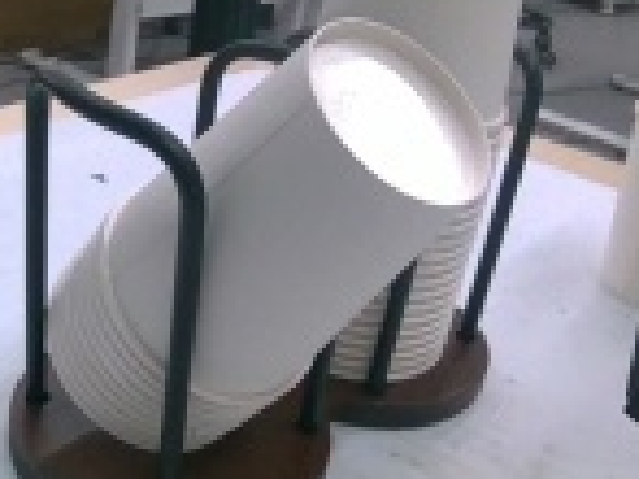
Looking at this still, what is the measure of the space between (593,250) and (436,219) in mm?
337

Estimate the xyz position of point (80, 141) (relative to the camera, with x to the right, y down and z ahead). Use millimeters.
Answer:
(-139, -57, 536)

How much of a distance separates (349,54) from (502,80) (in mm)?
106

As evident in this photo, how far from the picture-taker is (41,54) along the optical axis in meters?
2.625

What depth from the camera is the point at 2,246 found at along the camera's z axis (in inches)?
16.22

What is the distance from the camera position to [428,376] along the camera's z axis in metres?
0.365

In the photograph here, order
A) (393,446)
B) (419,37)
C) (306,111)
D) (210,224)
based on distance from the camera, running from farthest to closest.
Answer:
1. (393,446)
2. (419,37)
3. (210,224)
4. (306,111)

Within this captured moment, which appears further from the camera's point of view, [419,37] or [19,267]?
[19,267]

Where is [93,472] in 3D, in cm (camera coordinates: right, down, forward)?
(-6.8, 7.0, 27.8)

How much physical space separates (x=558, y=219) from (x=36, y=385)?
361mm

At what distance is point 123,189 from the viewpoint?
19.27 inches

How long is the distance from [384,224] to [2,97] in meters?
2.272

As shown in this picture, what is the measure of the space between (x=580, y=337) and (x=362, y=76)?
24.8 centimetres

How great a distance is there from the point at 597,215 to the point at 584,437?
0.237 metres

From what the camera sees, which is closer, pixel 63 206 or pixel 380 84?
pixel 380 84

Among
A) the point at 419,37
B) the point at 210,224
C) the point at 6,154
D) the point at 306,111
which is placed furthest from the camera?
the point at 6,154

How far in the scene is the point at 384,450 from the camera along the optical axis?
0.337 metres

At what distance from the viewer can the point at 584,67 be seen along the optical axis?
348.2cm

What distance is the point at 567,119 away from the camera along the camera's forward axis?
9.671 feet

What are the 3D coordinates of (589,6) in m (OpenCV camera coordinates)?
(1.178, -1.031, 4.348)

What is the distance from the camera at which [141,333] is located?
0.258m

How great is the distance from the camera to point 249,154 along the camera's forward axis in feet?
0.726

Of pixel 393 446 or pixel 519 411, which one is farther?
pixel 519 411
